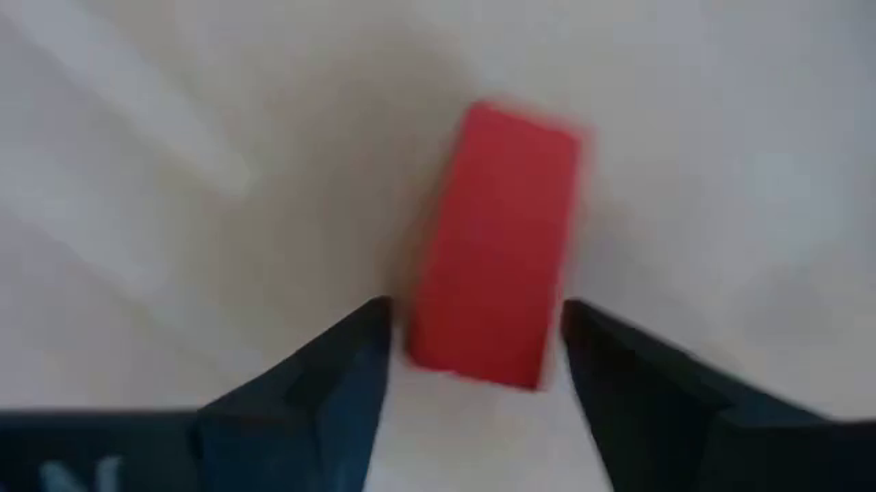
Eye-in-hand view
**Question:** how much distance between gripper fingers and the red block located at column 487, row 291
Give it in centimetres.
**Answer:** ~1.8 cm.

